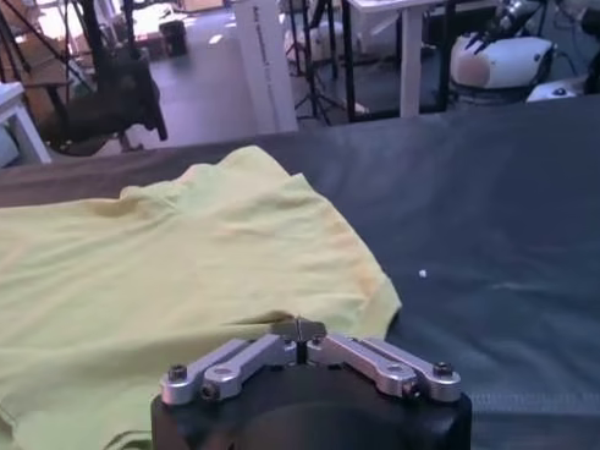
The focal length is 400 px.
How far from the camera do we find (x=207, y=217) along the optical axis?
39.7cm

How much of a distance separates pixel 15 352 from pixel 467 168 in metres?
0.43

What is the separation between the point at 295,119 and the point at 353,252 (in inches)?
36.05

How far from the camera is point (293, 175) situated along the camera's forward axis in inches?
17.46

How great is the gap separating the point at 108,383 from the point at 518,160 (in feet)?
1.34

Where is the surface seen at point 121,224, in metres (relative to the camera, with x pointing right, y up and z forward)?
(-0.187, 0.001, 0.409)

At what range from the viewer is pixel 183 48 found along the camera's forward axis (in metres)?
4.87

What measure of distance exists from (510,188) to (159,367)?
33.0 cm

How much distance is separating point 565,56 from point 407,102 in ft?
6.35

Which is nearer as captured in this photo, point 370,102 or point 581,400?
point 581,400

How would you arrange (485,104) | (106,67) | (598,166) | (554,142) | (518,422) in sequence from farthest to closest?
(485,104), (106,67), (554,142), (598,166), (518,422)

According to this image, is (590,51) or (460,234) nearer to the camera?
(460,234)

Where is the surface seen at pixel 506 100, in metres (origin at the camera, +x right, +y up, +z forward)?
(1.179, 0.710, 2.371)

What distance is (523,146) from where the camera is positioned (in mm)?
427

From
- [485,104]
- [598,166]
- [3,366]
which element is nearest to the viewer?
[3,366]

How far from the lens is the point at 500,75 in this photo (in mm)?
2427

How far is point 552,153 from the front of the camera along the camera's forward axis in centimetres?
41.0

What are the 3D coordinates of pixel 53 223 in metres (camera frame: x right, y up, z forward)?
(-0.275, 0.002, 0.430)

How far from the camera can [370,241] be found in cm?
33.9

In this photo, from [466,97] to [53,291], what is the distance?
2616 mm

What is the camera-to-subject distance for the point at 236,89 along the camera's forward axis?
336.0 cm

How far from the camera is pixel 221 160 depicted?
19.21 inches

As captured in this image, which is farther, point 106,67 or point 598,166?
point 106,67
